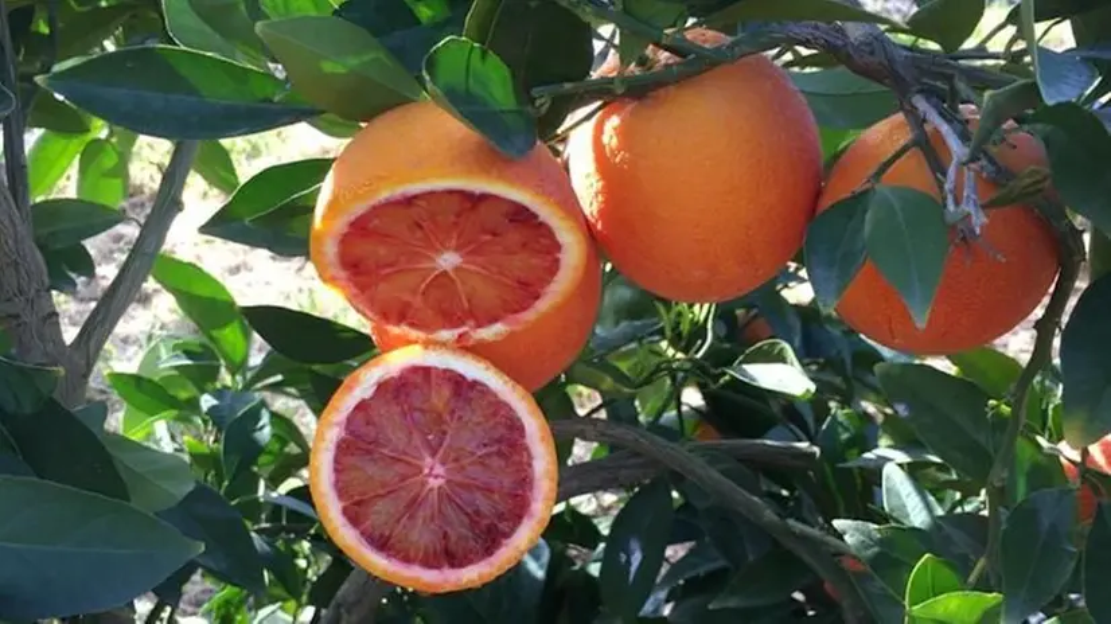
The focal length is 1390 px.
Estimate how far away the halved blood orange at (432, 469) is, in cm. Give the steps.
Edge pixels: (432, 345), (432, 594)
Real span ≈ 10.5 cm
Apparent span = 594 − 345 = 249 px
Distance = focal length × real span ÷ apparent span = 1390 × 10.5 ÷ 249 = 58.6 cm
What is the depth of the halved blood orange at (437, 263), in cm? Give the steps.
Edge pixels: (316, 201), (600, 296)
Real span ≈ 11.3 cm
Apparent span = √((600 − 316)² + (296 − 201)²) = 299 px
Distance = focal length × real span ÷ apparent span = 1390 × 11.3 ÷ 299 = 52.5 cm
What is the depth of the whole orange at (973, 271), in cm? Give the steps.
Edge pixels: (818, 212), (1036, 212)
Real span ≈ 8.0 cm
Apparent span = 1036 − 818 = 218 px
Distance = focal length × real span ÷ apparent span = 1390 × 8.0 ÷ 218 = 51.0 cm
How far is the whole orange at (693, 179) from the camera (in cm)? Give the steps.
Edge pixels: (579, 205), (817, 125)
Real span ≈ 9.2 cm
Apparent span = √((817 − 579)² + (205 − 125)²) = 251 px
Distance = focal length × real span ÷ apparent span = 1390 × 9.2 ÷ 251 = 50.9 cm
